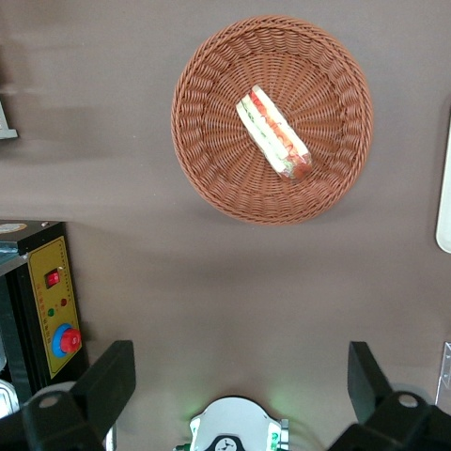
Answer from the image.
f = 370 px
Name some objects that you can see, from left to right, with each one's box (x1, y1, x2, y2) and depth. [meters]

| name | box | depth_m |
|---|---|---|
| brown wicker basket | [171, 16, 373, 225] | 0.548 |
| wrapped sandwich | [236, 86, 312, 180] | 0.472 |

